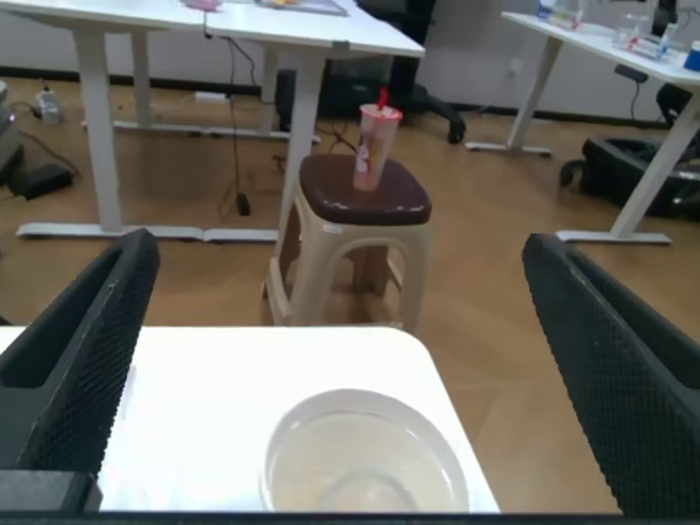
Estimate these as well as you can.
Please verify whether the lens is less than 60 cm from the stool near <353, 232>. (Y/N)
N.

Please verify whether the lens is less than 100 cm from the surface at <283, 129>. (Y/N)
N.

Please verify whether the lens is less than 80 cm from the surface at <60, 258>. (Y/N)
N.

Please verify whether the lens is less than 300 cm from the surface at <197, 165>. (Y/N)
Y.

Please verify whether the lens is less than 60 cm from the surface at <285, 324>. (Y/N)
N.

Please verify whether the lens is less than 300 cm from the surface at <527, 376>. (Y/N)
Y.

